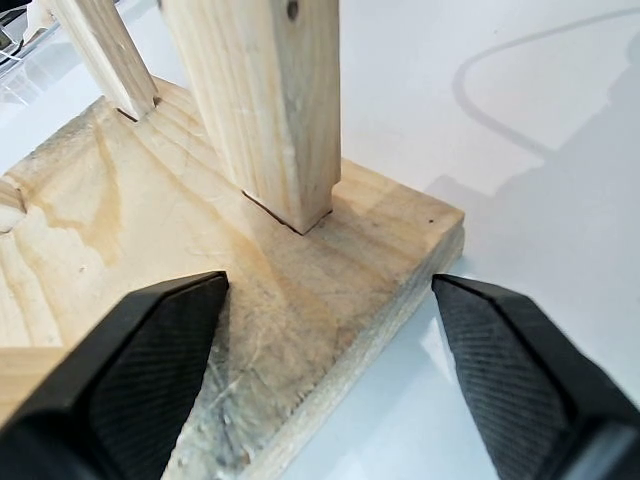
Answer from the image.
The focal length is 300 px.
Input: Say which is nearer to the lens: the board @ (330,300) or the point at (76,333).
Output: The board @ (330,300) is closer to the camera.
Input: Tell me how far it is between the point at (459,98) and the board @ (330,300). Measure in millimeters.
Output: Estimated: 142 millimeters.
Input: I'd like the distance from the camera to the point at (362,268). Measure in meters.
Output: Its depth is about 0.092 meters.
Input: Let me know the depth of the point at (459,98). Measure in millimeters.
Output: The camera is 163 millimeters from the point at (459,98).
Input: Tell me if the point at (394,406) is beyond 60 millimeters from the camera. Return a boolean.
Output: True
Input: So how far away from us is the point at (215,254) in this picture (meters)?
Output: It's 0.111 meters away.
